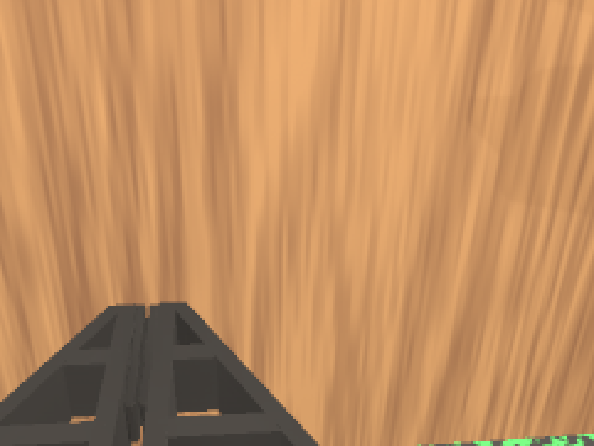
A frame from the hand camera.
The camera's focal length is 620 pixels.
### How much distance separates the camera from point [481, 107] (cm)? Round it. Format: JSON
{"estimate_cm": 25}

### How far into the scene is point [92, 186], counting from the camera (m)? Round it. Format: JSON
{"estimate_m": 0.24}

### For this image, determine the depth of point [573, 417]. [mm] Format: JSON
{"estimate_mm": 357}

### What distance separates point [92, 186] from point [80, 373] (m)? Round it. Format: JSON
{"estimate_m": 0.16}

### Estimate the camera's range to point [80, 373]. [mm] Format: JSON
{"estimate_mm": 91}

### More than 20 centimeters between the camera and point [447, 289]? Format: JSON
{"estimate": true}

